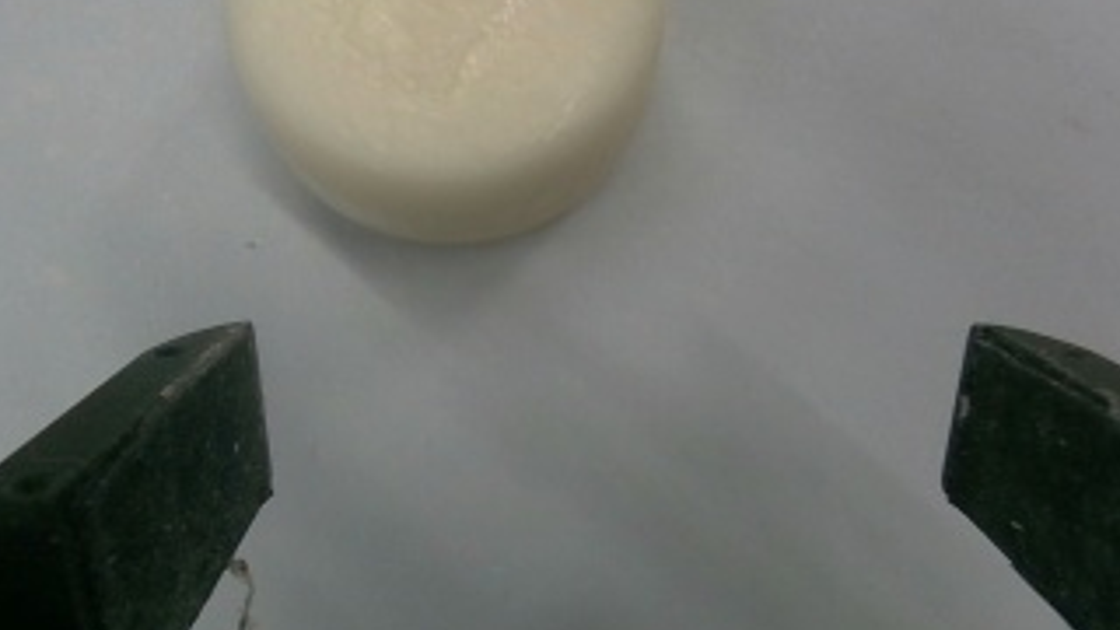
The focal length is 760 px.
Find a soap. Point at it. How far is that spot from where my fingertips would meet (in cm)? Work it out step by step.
Where the fingertips would meet: at (604, 358), depth ≈ 11.2 cm
Soap: at (449, 50), depth ≈ 10.3 cm
Ahead = object depth - fingertip depth = 10.3 - 11.2 = -0.9 cm
Right of the fingertips ≈ -2.2 cm
Down from the fingertips ≈ -4.2 cm
Distance = √(ahead² + right² + down²) = √((-0.9)² + (-2.2)² + (-4.2)²) = 4.8 cm
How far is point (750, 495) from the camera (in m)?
0.13
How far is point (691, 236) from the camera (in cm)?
13.3
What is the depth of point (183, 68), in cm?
13.8
